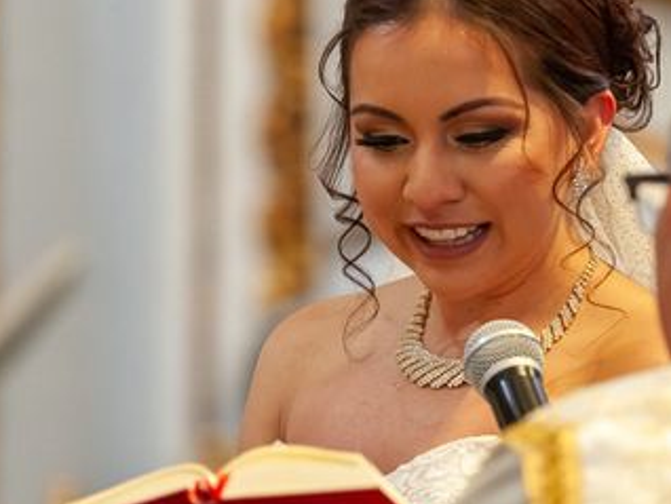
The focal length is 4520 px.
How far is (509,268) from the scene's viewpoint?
5.86 meters

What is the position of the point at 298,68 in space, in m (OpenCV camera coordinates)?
(-0.13, -0.67, 16.39)

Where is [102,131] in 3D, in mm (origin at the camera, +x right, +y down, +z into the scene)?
(-895, -462, 17376)

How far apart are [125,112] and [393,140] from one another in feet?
37.3

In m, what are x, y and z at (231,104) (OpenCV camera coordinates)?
(-0.38, -0.54, 16.60)

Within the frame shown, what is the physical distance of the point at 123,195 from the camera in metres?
17.1

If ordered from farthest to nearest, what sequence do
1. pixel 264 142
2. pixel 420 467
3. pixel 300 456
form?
1. pixel 264 142
2. pixel 420 467
3. pixel 300 456

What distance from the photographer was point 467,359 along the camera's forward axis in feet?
16.3

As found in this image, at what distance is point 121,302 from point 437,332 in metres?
11.0

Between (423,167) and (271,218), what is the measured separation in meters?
10.7

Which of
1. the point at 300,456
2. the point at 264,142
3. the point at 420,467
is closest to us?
the point at 300,456

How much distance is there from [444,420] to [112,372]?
11.3 metres

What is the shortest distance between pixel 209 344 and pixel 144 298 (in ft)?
1.44

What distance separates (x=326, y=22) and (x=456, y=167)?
1087 cm

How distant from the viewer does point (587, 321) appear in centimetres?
584

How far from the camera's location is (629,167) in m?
6.20

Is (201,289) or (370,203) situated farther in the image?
(201,289)

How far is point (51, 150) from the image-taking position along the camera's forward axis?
699 inches

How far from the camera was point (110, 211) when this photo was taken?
17181 mm

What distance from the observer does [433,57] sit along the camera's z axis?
5.74 m

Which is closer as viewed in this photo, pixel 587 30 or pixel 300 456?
pixel 300 456

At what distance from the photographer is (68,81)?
17683 millimetres

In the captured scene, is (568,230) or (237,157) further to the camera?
(237,157)
